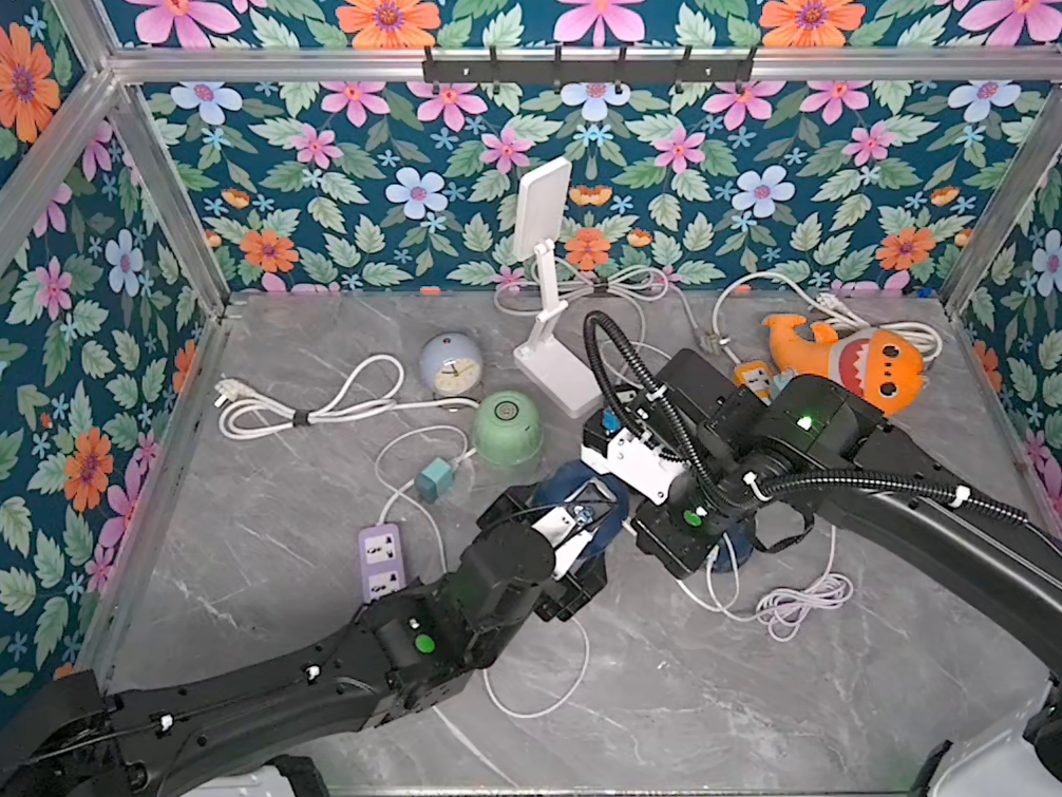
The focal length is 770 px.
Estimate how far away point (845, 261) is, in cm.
122.0
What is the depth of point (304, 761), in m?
0.688
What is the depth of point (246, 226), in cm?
116.5
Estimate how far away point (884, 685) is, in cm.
85.7
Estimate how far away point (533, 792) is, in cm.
80.4
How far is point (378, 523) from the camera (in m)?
0.967
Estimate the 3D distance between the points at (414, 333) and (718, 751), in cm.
70.8
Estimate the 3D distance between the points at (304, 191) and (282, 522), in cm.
46.7
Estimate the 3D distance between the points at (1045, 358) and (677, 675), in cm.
67.4
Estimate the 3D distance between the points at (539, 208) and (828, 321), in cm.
52.4
